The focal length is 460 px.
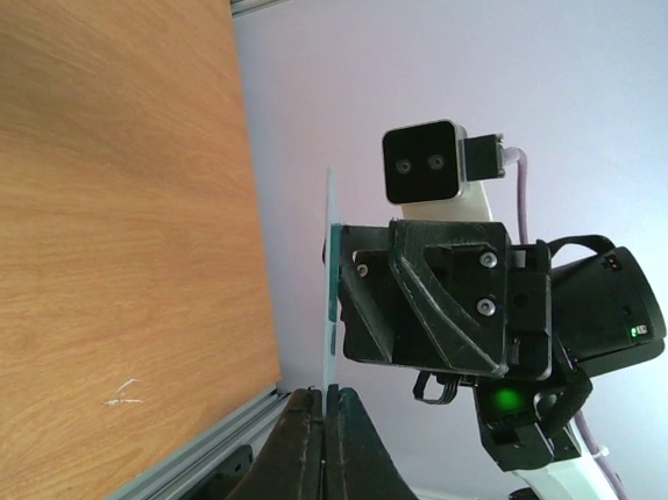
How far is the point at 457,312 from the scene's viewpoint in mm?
168

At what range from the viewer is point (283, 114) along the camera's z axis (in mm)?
820

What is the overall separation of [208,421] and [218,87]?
1.608ft

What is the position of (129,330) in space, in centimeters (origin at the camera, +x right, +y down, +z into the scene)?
(-19.8, 7.9, 43.5)

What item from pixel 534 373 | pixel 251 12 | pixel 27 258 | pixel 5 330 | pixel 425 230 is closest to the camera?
pixel 425 230

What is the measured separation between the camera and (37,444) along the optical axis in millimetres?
323

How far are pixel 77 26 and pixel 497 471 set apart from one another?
80.5 cm

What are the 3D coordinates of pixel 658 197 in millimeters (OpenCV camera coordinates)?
(465, -76, 662)

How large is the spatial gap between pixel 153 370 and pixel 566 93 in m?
0.693

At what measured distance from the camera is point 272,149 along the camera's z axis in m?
0.821

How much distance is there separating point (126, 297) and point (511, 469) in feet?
1.182

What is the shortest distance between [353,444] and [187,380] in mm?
490

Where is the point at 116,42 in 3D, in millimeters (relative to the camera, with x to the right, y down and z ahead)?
(-236, -226, 485)

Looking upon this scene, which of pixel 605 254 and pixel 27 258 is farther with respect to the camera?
pixel 27 258

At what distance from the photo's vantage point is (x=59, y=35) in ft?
1.335

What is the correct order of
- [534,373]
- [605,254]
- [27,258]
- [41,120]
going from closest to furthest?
[534,373] < [605,254] < [27,258] < [41,120]

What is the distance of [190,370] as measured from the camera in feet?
1.707

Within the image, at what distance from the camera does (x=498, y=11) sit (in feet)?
2.402

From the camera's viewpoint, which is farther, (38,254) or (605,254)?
(38,254)

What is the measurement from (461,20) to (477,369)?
2.386ft

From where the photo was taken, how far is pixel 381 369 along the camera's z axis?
2.512ft

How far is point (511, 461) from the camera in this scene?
291mm

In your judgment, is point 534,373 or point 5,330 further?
point 5,330
